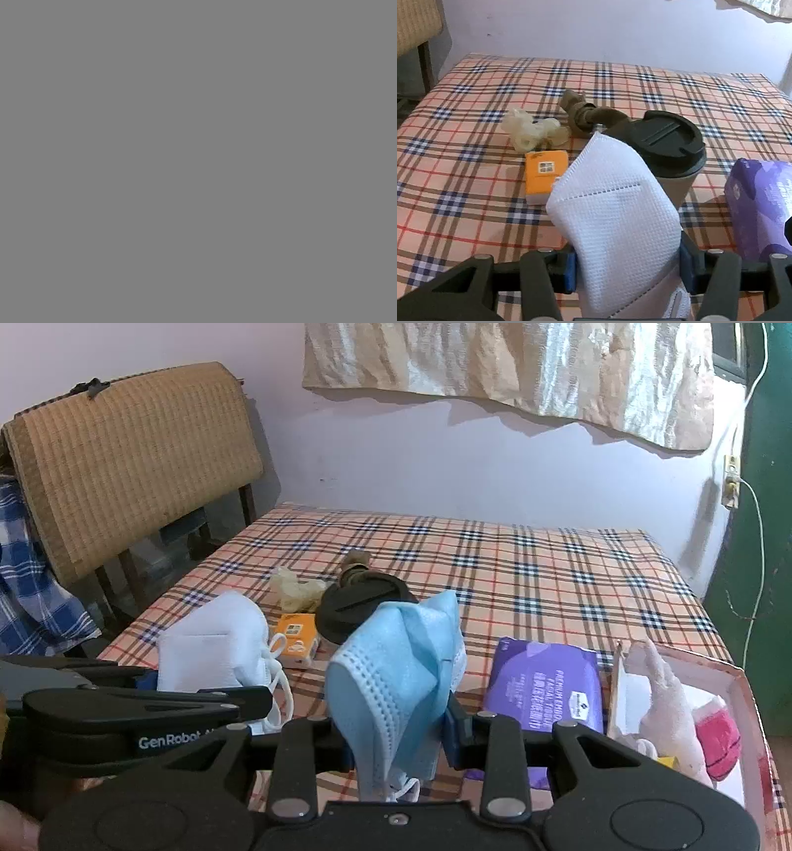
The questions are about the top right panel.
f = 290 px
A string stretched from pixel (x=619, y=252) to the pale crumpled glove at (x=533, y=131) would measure 30.0cm.
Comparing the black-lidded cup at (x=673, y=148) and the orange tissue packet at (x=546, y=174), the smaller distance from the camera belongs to the black-lidded cup.
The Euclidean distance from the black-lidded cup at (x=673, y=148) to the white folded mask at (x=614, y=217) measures 13.6cm.
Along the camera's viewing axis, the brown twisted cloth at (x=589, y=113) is 41.6cm out.
